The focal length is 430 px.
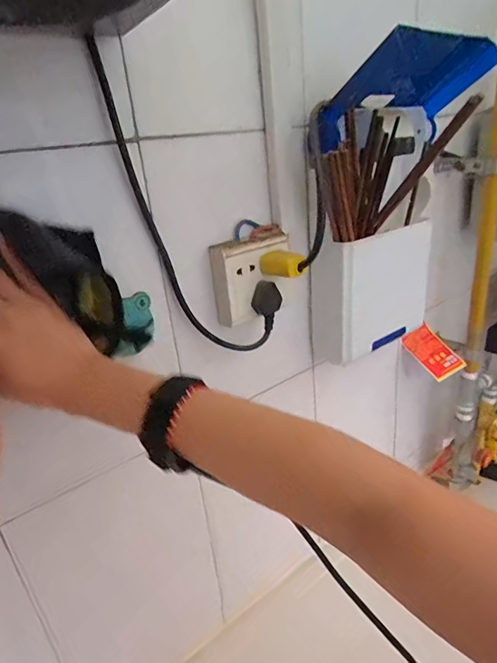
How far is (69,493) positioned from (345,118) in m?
0.577

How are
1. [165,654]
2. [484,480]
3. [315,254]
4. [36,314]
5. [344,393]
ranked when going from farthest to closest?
[484,480] > [344,393] > [165,654] > [315,254] > [36,314]

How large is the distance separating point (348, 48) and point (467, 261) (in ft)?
1.378

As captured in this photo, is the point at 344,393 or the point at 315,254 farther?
the point at 344,393

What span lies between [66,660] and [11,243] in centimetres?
51.6

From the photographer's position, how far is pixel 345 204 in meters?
0.459

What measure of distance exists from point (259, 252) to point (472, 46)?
0.982 feet

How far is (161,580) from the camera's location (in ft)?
1.953

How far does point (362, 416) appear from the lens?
0.770m

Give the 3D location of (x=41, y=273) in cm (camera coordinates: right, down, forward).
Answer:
(-15.9, -4.5, 32.7)

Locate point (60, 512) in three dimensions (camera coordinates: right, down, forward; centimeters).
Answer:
(-25.5, 24.6, 57.4)

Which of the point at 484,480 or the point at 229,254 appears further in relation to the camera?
the point at 484,480

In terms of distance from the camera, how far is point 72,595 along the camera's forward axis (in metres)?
0.551

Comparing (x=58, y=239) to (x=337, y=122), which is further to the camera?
(x=337, y=122)

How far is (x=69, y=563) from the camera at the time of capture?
22.10 inches

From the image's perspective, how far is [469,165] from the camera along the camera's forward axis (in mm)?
634

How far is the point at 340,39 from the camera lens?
2.428ft

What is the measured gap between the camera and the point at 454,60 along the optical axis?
456 millimetres

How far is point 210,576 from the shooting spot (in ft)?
1.996

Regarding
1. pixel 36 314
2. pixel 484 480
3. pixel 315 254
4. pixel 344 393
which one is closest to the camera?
pixel 36 314

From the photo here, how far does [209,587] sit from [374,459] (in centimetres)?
46.6

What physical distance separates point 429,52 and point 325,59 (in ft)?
1.304

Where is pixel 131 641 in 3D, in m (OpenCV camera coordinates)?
(-0.153, 0.408, 0.554)
